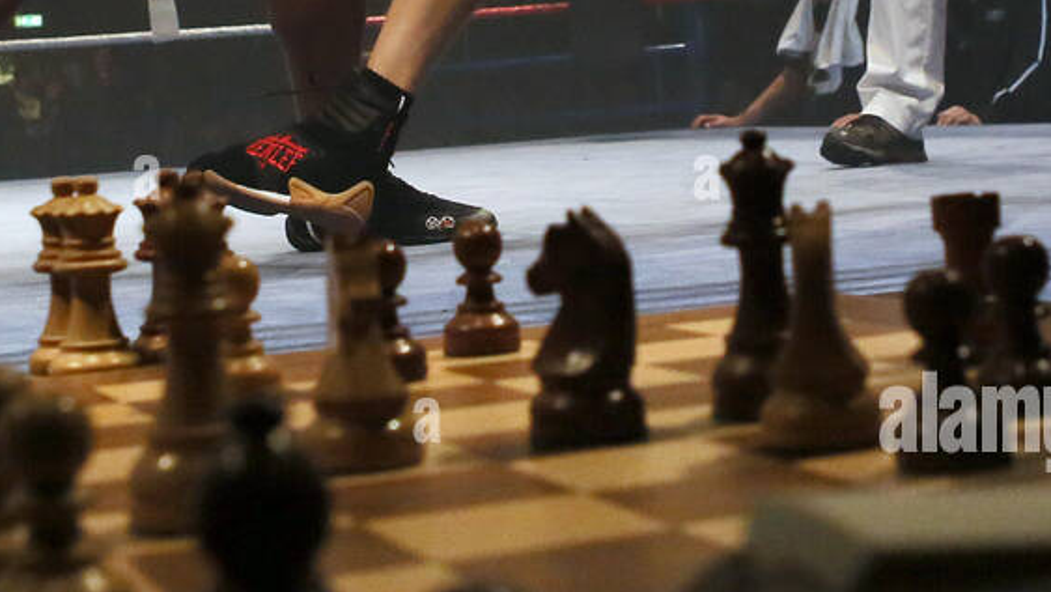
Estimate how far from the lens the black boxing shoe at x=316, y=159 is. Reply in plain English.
The range from the camera to the black boxing shoe at x=316, y=159 is 115.4in.
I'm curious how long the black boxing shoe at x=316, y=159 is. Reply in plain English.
The estimate for the length of the black boxing shoe at x=316, y=159 is 10.3in.
